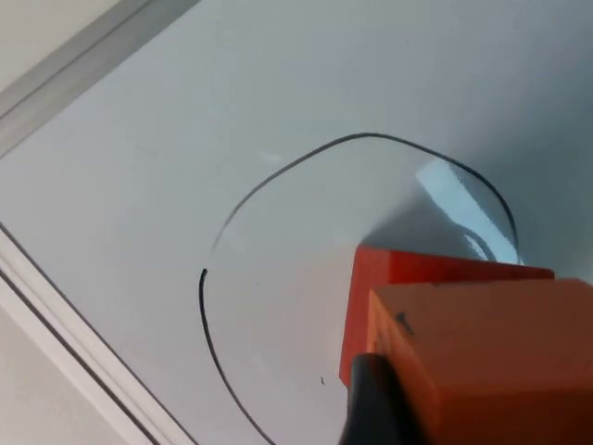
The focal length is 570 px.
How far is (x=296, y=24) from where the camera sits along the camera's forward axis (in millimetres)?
220

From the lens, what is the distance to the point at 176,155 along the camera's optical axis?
0.214 m

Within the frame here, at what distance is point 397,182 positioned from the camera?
22.3 cm

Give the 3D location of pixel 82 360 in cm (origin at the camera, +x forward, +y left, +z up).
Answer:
(21.1, 8.0, -4.7)

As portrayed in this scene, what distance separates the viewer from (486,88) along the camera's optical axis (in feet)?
0.749

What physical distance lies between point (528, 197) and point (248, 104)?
0.384ft

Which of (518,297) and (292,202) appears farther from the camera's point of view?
(292,202)

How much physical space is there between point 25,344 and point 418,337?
0.160 meters

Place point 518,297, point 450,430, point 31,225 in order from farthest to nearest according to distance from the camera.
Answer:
point 31,225 > point 518,297 > point 450,430

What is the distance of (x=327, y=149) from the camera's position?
0.220 metres

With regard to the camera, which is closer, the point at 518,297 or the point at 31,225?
the point at 518,297

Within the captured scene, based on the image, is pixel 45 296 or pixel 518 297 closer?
pixel 518 297

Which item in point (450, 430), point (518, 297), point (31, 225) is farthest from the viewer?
point (31, 225)

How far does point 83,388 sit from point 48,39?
0.130 m

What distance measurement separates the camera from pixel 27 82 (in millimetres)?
209

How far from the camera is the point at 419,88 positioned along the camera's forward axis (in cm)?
22.5

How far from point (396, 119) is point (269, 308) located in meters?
0.089

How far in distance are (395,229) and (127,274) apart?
103 mm

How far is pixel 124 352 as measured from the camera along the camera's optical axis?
0.695ft

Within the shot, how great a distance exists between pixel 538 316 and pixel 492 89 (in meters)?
0.133

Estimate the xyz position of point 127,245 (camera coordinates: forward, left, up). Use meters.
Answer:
(0.212, 0.064, -0.005)

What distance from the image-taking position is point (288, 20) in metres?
0.220

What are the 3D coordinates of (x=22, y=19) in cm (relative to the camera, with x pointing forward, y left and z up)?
(21.3, 10.3, 7.9)
